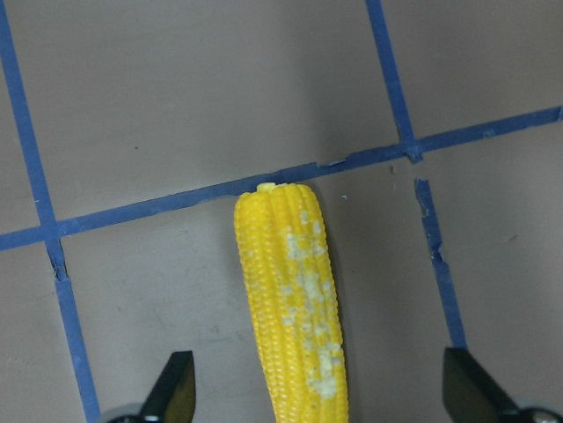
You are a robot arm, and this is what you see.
the corn lateral offset from jaws: Left by 6mm
jaw tips to the corn forward along the tool axis: 60mm
